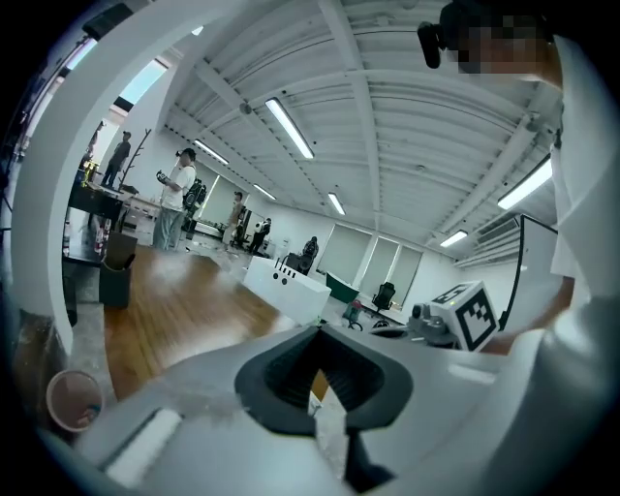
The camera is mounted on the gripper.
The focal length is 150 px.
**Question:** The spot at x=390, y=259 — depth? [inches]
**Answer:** 167.0 inches

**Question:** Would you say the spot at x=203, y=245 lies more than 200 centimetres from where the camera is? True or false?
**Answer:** true

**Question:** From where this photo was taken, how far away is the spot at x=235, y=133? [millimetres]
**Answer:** 2557 millimetres

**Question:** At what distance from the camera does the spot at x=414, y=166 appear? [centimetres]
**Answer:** 179.7 centimetres

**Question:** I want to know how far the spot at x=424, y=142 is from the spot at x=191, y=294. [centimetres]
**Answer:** 256.6 centimetres

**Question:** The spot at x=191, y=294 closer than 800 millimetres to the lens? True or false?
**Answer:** true

